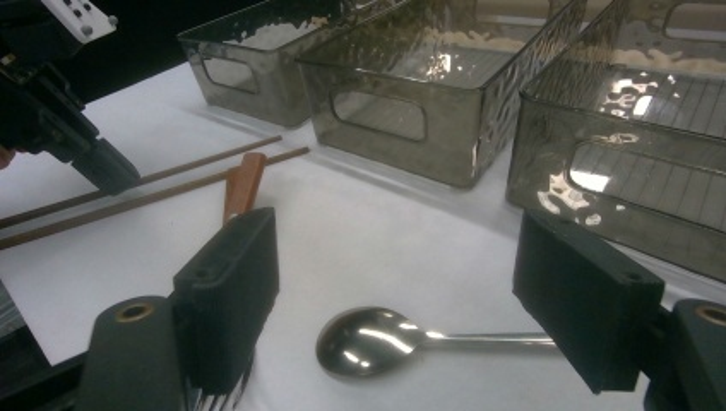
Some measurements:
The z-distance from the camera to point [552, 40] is 298 millimetres.
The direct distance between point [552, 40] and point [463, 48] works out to 174 millimetres.
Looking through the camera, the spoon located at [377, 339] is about 188 millimetres away.
